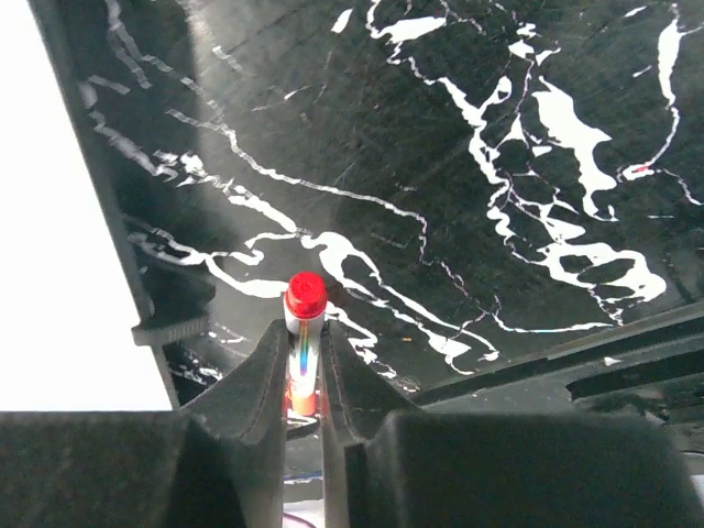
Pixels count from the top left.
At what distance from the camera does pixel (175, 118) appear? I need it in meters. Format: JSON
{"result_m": 0.14}
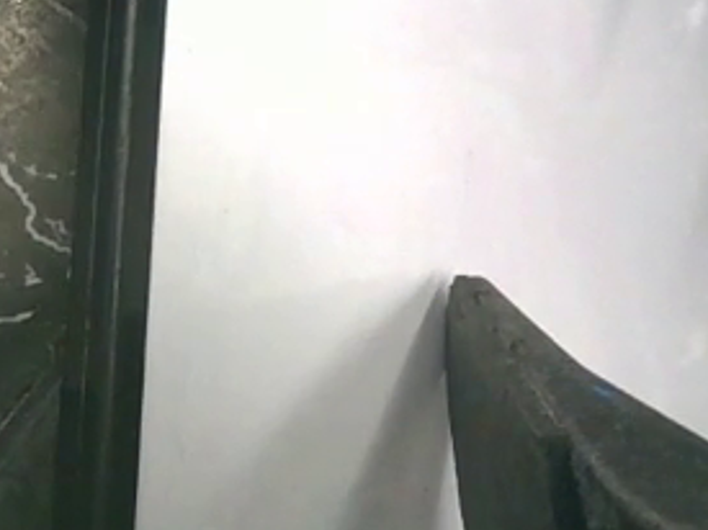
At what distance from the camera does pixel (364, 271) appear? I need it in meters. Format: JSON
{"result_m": 0.13}
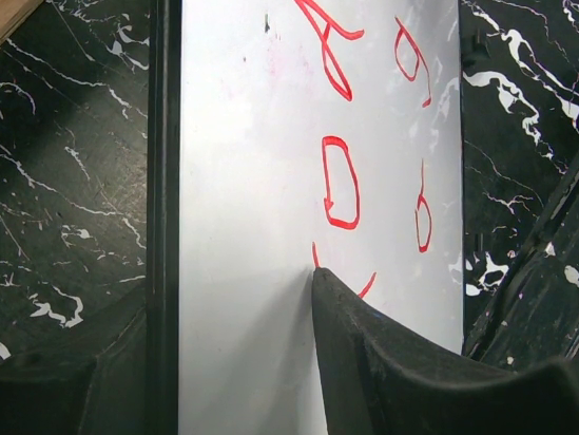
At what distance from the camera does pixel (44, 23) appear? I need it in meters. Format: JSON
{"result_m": 0.29}
